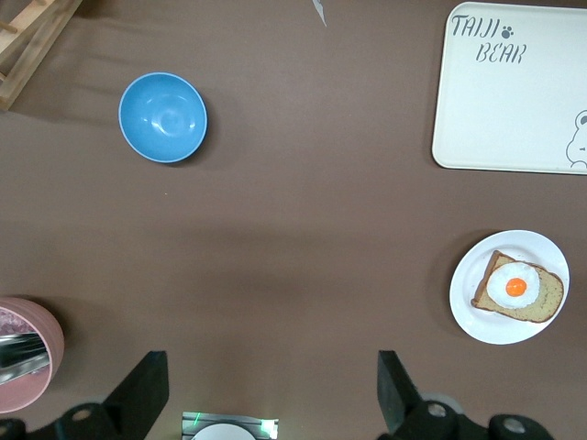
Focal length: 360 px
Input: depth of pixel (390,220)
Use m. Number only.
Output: 0.643
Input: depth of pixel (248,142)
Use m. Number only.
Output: 0.606
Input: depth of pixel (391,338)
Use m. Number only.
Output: 0.692
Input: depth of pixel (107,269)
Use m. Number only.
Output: 0.644
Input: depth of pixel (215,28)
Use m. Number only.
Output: 0.567
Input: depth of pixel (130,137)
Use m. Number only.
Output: 0.556
